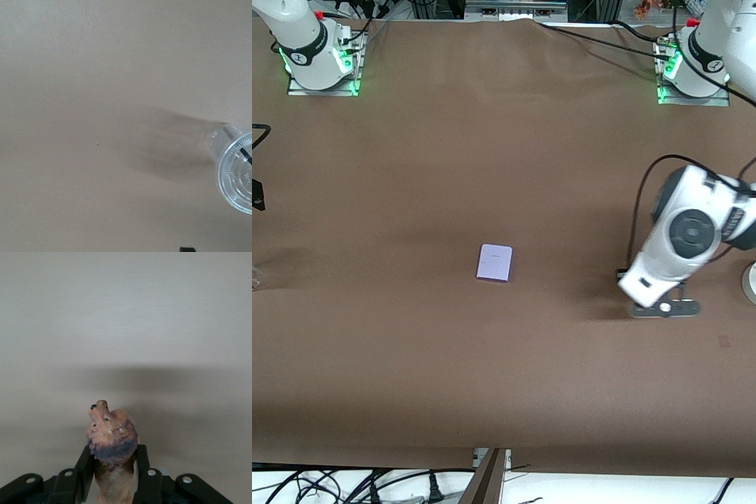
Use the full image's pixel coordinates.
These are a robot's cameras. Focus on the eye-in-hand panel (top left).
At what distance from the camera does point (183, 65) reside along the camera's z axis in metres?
0.459

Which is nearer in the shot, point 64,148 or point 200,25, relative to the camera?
point 200,25

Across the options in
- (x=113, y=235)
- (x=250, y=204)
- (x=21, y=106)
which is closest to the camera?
(x=250, y=204)

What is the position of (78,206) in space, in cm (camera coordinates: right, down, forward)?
(-7.8, 13.3, 50.1)

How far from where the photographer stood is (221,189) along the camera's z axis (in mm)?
346

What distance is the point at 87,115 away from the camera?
1.555 ft

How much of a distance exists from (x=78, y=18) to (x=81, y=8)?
1.5 centimetres

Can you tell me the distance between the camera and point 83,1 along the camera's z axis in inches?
17.57

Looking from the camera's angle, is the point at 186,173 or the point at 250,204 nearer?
the point at 250,204

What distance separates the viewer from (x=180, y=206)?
0.497 m

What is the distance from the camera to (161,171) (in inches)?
19.18

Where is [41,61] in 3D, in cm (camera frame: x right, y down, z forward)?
(-12.7, -9.6, 46.2)

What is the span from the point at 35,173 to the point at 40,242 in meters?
0.126

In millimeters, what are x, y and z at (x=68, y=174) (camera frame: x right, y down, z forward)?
(-92, 78, 492)

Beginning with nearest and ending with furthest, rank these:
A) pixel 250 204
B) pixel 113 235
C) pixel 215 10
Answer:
pixel 250 204, pixel 215 10, pixel 113 235

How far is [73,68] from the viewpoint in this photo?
46.2cm

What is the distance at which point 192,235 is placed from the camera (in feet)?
1.658

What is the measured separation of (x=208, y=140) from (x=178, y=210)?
124 mm

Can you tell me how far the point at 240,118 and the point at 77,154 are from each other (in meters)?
0.254

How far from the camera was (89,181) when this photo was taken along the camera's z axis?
1.616 ft

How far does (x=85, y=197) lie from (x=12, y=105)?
187 mm

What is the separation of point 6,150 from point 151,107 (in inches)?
9.43
